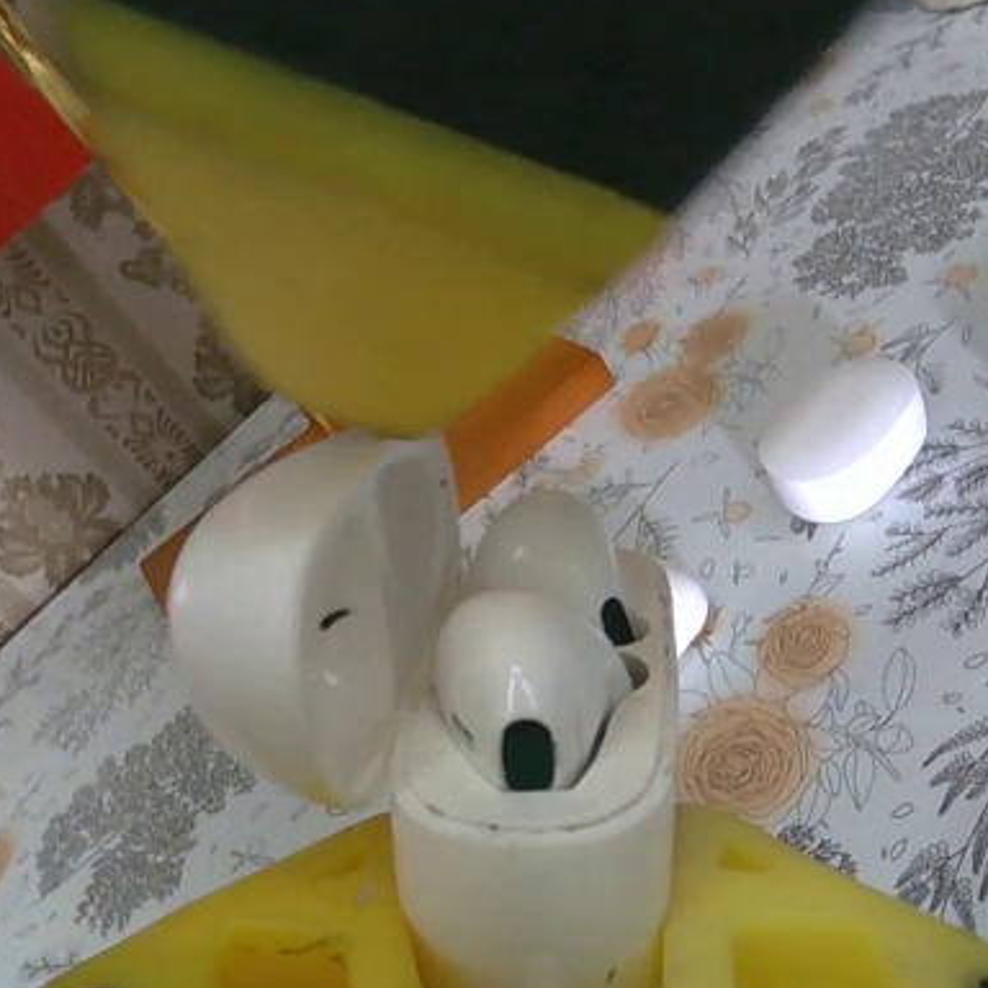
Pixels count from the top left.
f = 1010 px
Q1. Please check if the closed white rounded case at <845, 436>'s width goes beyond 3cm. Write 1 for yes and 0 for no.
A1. 1

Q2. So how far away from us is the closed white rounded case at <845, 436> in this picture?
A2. About 31.3cm.

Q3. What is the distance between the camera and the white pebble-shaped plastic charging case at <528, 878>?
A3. Approximately 6.2cm.

